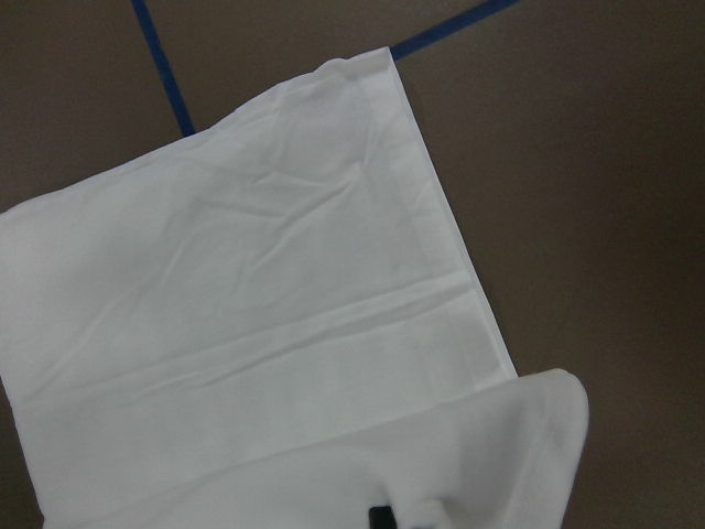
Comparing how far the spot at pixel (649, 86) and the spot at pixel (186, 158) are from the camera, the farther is the spot at pixel (186, 158).
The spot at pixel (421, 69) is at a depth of 34.1 cm.
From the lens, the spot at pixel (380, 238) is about 33.6 cm away.
